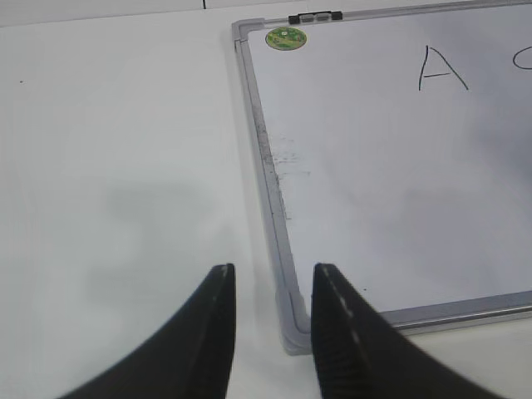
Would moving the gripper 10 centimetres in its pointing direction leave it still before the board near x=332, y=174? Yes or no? yes
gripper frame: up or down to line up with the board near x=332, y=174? down
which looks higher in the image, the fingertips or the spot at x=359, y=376 the fingertips
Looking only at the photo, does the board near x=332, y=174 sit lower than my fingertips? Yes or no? no
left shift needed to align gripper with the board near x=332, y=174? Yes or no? no
